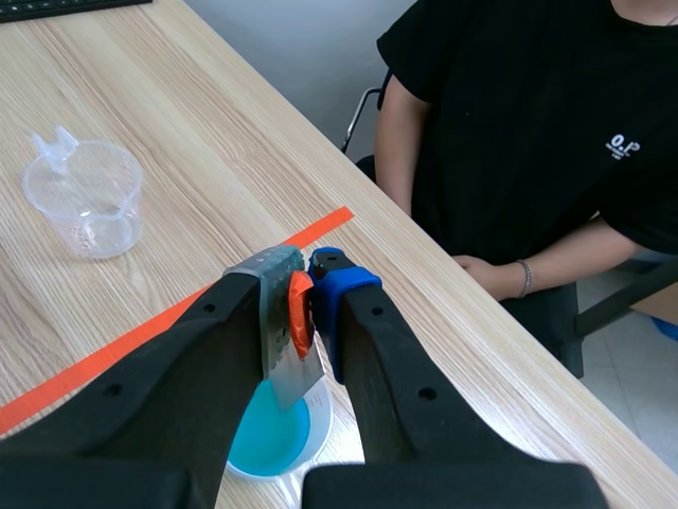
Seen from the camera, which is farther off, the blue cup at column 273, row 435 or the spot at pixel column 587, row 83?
Of the blue cup at column 273, row 435 and the spot at pixel column 587, row 83, the more distant from the viewpoint is the spot at pixel column 587, row 83.

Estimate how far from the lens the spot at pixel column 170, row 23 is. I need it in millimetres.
From the lens, the spot at pixel column 170, row 23 is about 650 millimetres away.

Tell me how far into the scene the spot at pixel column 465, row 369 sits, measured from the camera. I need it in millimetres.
The estimated depth of the spot at pixel column 465, row 369 from the camera is 457 millimetres.

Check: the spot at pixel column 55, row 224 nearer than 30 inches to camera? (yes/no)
Yes

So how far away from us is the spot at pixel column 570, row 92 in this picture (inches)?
The range from the camera to the spot at pixel column 570, row 92 is 21.3 inches.

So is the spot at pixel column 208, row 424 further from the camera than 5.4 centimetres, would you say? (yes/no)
Yes

